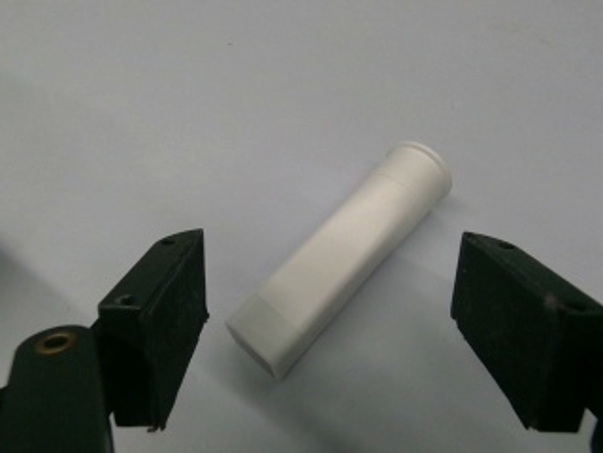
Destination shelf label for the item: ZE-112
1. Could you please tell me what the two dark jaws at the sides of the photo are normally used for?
Gripping and holding objects
2. Find the difference in distance from the camera, pixel (434, 134) versus pixel (274, 265). Answer in metres. Tell me briefly.
0.035 m, approximately.
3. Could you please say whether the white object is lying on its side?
Yes, it is.
4. Distance of the small white tube at (345, 251) from the lens? Answer in metres. Tell me briefly.
Looks like 0.125 m.
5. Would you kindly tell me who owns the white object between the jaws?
I'm sorry, but the photo can't show who owns it.
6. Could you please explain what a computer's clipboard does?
It temporarily holds copied or cut data so that it can be pasted elsewhere.
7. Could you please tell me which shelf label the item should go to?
The item should go to the shelf labelled ZE-112.
